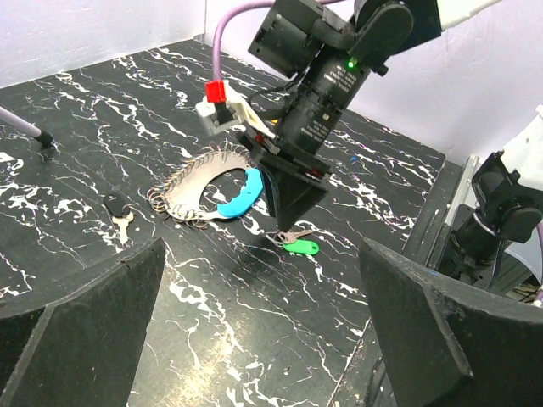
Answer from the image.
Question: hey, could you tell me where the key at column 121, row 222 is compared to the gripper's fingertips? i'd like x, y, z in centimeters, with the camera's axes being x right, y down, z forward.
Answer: (-17.9, 0.2, 26.7)

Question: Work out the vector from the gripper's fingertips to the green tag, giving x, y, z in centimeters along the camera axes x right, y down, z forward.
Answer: (5.1, 3.5, 29.1)

